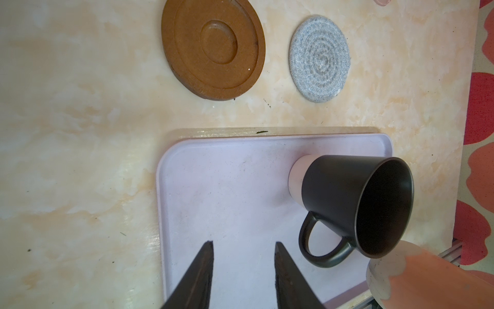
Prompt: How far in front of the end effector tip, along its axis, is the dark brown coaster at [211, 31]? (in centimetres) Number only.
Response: 15.2

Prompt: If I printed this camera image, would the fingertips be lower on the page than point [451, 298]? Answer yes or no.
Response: No.

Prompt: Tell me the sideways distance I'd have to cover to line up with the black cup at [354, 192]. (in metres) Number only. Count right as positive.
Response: 0.096

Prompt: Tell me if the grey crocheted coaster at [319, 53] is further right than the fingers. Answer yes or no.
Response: Yes.

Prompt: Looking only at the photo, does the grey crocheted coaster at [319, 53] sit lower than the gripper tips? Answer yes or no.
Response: No.

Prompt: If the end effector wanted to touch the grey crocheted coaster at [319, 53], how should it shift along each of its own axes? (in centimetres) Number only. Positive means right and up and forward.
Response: [10.7, 9.4, 20.4]

